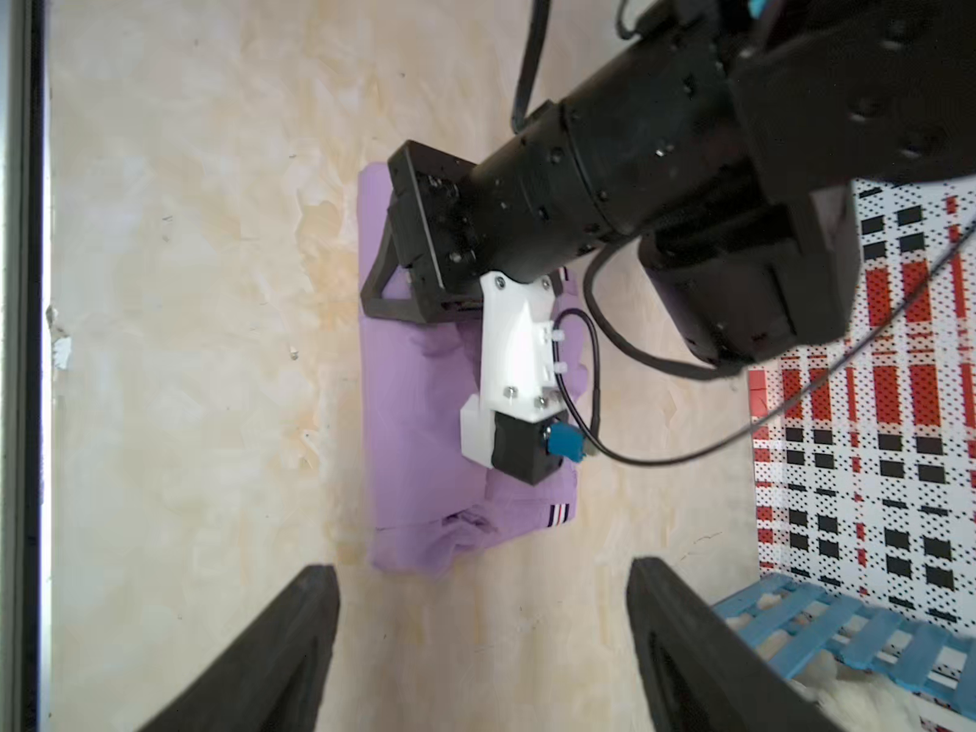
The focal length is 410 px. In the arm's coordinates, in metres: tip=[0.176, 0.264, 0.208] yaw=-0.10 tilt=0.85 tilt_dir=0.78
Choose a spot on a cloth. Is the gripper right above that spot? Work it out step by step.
Cloth: pixel (448, 507)
Spot straight below the gripper: (290, 489)
Gap right in the image: about 0.095 m
Gap up in the image: about -0.014 m
Image right, in the arm's axes = (cos(yaw), sin(yaw)) = (cos(-0.10), sin(-0.10)) = (0.995, -0.100)
Image up, in the arm's axes = (-sin(yaw), cos(yaw)) = (0.100, 0.995)
Move = gap right * image right + gap up * image up = 0.095 * (0.995, -0.100) + (-0.014) * (0.100, 0.995) = (0.093, -0.023) m
Goal = tip + move = (0.176, 0.264) + (0.093, -0.023) = (0.269, 0.241) m
Length of the move = sqrt(0.093^2 + (-0.023)^2) = 0.096 m
Lined up (within 0.02 m)? 0.096 >= 0.02, so no
